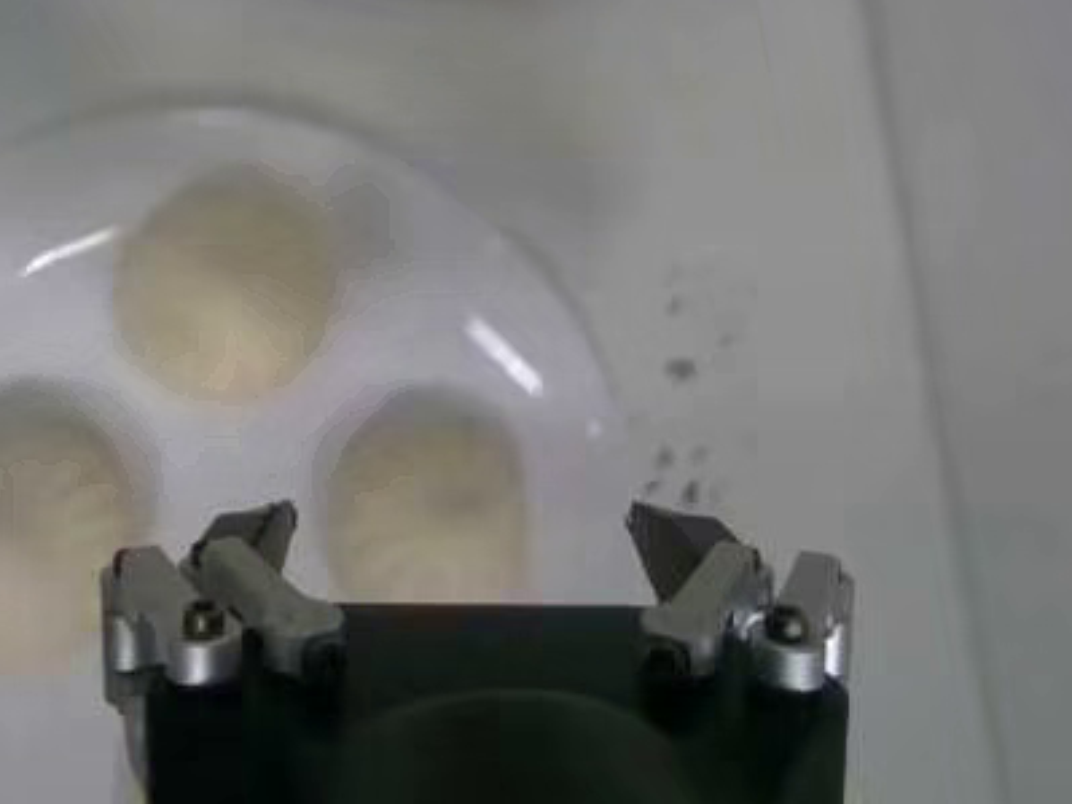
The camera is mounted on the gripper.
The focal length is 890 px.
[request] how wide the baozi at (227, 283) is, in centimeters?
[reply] 8.3cm
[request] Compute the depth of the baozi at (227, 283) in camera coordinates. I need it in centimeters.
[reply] 33.8cm
